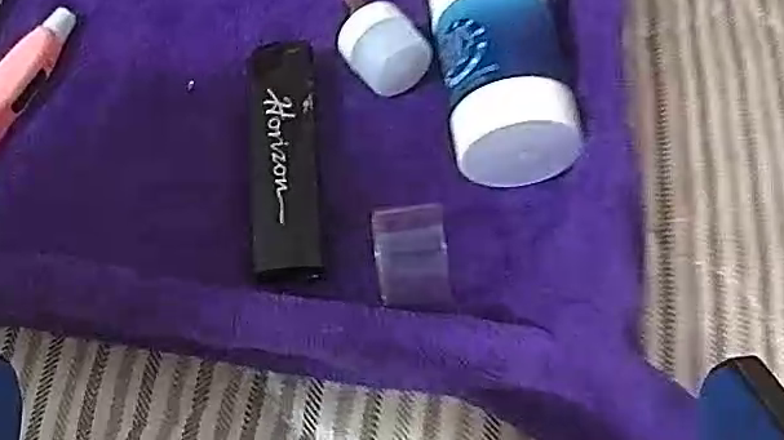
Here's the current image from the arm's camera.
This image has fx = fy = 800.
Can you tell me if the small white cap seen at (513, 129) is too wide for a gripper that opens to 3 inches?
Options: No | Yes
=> No
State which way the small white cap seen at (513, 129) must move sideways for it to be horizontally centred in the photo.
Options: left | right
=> left
